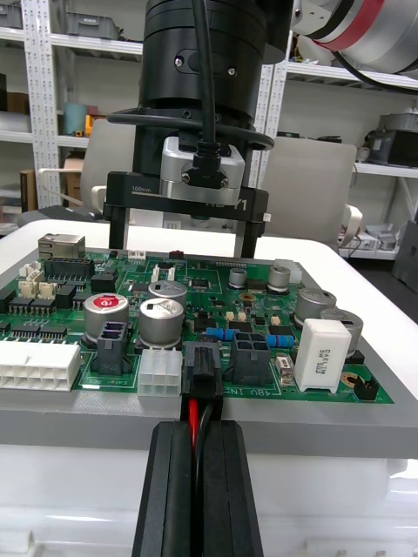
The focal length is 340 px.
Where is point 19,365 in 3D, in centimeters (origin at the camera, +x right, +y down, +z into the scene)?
(-6.1, 2.9, 11.1)

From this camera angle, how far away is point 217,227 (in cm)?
275.2

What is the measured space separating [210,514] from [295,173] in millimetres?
1921

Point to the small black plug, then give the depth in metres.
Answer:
[198,360], 0.120 metres

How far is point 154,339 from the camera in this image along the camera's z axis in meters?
0.14

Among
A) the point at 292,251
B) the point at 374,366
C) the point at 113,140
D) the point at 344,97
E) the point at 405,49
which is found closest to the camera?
the point at 374,366

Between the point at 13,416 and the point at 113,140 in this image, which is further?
the point at 113,140

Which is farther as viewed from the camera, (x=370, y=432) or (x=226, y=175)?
(x=226, y=175)

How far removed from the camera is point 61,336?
0.480ft

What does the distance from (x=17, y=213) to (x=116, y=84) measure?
1.23 m

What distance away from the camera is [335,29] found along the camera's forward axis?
0.918 feet

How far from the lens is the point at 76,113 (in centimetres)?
240.4

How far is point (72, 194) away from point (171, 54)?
226.0cm

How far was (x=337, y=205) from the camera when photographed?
5.953 feet

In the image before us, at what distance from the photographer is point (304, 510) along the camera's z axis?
0.414 feet

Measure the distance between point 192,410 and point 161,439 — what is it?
0.01m

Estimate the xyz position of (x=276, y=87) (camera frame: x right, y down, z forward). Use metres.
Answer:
(0.486, -1.313, 2.340)

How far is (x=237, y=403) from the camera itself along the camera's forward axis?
118 millimetres
